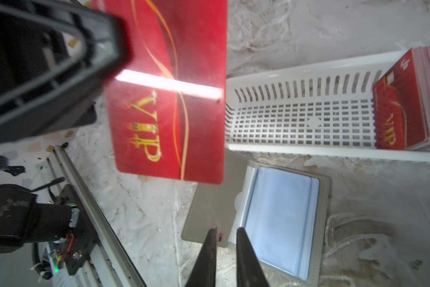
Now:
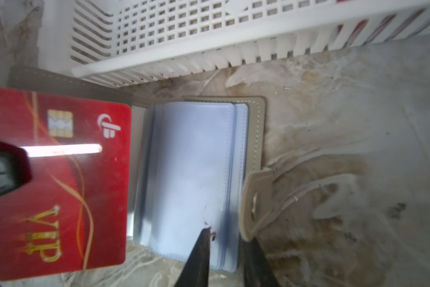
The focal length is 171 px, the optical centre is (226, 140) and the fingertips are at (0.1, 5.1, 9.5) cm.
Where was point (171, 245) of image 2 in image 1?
[264, 253]
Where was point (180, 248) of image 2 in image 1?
[271, 258]
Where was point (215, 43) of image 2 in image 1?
[300, 151]
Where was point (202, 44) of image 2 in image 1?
[291, 149]
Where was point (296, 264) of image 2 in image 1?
[347, 285]
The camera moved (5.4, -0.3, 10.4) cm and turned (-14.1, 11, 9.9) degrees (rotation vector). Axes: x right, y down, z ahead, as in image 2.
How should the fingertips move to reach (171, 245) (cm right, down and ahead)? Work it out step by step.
Match in image 1: (264, 253)
Lens distortion: small
Without the rotation = (264, 253) rotated by (14.1, -11, -9.9) degrees = (241, 194)
Disparity in x = 241 − 171 = 70 px
Pixels from centre = 241 − 226 = 15 px
Depth = (focal length × move right − pixels from centre × move ahead) ÷ disparity = (171 × 5.4 − 15 × 10.4) ÷ 70 = (923.4 − 156) ÷ 70 = 767.4 ÷ 70 = 11.0 cm
Right of the camera ≈ -3.6 cm
Down from the camera ≈ 6.3 cm
Offset = (right, down, depth) − fingertips = (-3.6, 6.3, 11.0) − (0.1, 5.1, 9.5) = (-3.7, 1.2, 1.5) cm
Would the fingertips close on that exact spot? maybe
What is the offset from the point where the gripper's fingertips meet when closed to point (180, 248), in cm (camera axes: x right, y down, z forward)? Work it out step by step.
Match in image 1: (271, 258)
Lens distortion: small
Without the rotation = (271, 258) rotated by (14.1, -11, -9.9) degrees = (247, 196)
Disparity in x = 247 − 180 = 67 px
Pixels from centre = 247 − 226 = 21 px
Depth = (focal length × move right − pixels from centre × move ahead) ÷ disparity = (171 × 5.4 − 21 × 10.4) ÷ 67 = (923.4 − 218.4) ÷ 67 = 705 ÷ 67 = 10.5 cm
Right of the camera ≈ -2.8 cm
Down from the camera ≈ 6.2 cm
Offset = (right, down, depth) − fingertips = (-2.8, 6.2, 10.5) − (0.1, 5.1, 9.5) = (-2.9, 1.1, 1.0) cm
Would the fingertips close on that exact spot? maybe
